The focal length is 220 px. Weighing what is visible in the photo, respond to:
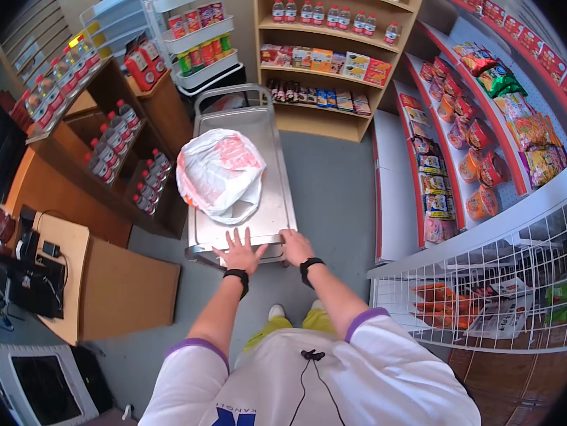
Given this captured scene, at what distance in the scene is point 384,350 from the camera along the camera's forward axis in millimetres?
230

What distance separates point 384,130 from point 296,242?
1656 mm

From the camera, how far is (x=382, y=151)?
170.5 cm

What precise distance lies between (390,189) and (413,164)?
1.102 feet

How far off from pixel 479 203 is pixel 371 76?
3.845 ft

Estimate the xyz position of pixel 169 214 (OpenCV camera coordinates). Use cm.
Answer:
(-76.9, 0.6, 132.9)

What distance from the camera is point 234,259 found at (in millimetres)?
553

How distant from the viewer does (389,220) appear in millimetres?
1424

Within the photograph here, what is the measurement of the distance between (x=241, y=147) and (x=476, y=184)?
1.10 metres

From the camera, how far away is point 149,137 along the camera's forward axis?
1039mm

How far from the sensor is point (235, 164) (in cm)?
88.9

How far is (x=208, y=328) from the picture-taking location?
12.49 inches

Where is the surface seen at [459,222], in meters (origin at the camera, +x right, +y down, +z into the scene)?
(0.728, 0.032, 0.680)

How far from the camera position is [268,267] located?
164.2 cm

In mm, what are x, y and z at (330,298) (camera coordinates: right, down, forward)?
(91, 163, 390)

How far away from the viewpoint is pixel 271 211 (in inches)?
33.29
